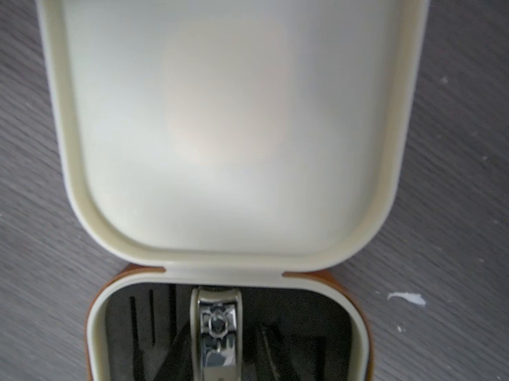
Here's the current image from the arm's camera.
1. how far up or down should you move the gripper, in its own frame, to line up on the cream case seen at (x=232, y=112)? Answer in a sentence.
Go 80 mm up.
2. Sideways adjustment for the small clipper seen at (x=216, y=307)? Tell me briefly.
Approximately 7 mm to the left.
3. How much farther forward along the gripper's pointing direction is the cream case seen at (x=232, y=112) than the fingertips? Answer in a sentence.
I'd say 14 mm.
